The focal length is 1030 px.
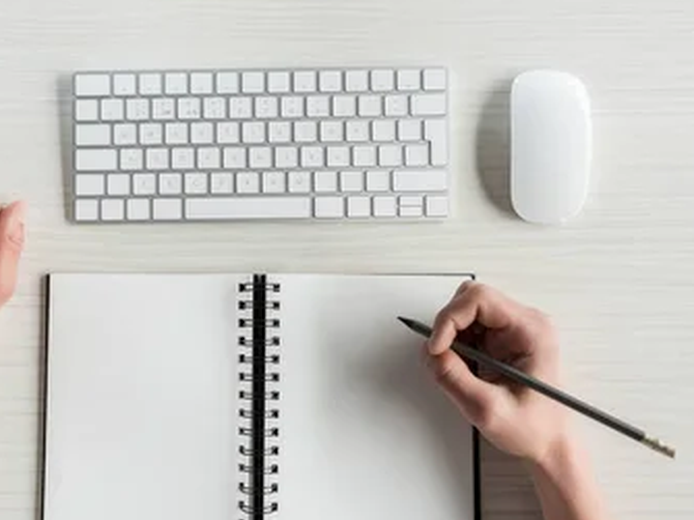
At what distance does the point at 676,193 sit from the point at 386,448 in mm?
298

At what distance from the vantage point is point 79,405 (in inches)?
30.4

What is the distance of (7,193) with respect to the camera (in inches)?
31.2

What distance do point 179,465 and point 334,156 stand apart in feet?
0.86

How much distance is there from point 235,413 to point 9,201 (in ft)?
0.80

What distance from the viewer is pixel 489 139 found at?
82cm

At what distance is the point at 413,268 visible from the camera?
2.64ft

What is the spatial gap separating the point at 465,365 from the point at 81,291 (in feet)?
0.96

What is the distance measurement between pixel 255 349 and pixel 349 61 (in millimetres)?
239

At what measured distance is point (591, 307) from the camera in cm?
81

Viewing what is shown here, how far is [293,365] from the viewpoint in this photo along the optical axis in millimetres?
787

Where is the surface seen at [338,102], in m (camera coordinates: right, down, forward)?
(-0.01, -0.12, 0.80)

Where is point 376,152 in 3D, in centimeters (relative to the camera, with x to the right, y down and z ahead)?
(2, -8, 80)

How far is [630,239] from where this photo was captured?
0.82 metres

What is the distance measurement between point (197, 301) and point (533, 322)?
0.82 ft

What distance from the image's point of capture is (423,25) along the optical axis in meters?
0.82

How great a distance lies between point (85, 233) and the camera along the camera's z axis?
31.2 inches

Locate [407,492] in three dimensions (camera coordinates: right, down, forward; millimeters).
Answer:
(44, 172, 779)
